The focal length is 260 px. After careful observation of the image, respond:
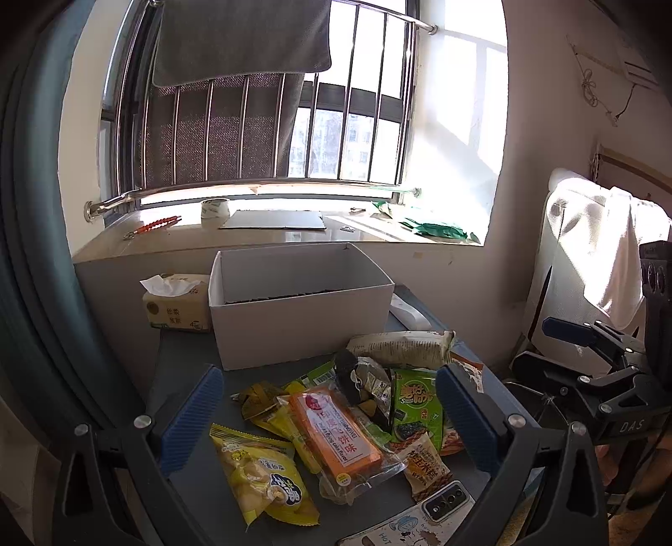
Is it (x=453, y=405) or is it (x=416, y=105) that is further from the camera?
(x=416, y=105)

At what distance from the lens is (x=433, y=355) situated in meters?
0.320

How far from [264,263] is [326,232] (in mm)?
200

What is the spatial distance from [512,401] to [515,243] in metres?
0.677

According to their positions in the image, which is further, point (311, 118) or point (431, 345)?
point (311, 118)

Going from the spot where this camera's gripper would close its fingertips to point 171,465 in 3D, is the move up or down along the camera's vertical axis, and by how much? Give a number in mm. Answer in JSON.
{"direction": "down", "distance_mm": 21}

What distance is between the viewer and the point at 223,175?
82.1 cm

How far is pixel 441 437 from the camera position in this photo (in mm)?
271

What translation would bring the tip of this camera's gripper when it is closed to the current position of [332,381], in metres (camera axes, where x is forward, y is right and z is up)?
(0.207, 0.001, -0.089)

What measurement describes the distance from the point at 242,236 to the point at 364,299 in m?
0.336

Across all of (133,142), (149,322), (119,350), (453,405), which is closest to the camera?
(453,405)

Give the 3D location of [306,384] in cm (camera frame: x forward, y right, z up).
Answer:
(34.0, -3.4, -13.0)

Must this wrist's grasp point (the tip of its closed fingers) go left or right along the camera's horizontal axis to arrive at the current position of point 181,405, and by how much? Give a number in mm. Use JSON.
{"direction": "left", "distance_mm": 53}

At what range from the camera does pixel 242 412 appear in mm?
285

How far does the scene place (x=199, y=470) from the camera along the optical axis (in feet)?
0.714

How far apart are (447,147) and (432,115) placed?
181mm

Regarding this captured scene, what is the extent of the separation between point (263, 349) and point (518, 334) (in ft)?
4.562

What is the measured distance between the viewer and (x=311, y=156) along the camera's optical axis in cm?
88.1

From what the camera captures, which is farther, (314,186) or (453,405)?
(314,186)

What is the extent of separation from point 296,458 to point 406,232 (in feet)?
2.149

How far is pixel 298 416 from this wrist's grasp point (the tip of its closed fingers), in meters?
0.181

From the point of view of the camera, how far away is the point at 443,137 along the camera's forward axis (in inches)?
32.12

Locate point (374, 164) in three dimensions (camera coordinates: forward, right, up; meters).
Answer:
(0.966, 0.177, 0.522)

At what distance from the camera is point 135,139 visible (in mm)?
625

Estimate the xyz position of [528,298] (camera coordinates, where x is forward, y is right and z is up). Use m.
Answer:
(0.740, 0.720, -0.028)

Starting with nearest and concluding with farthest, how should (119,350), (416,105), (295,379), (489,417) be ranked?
(489,417)
(295,379)
(119,350)
(416,105)

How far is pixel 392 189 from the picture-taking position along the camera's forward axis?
1.017m
